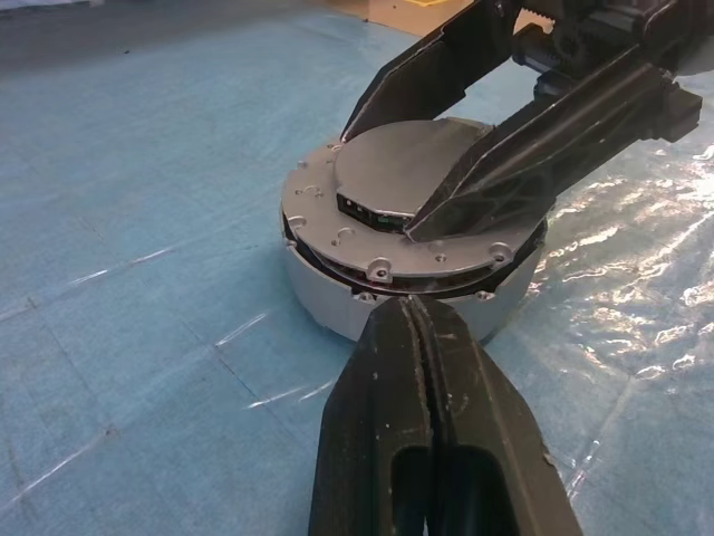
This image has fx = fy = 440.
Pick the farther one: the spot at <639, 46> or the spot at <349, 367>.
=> The spot at <639, 46>.
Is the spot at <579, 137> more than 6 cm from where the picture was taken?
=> Yep.
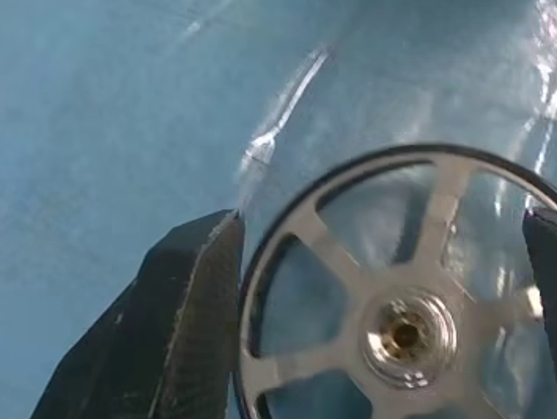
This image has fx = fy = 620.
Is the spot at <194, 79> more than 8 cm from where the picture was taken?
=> Yep.
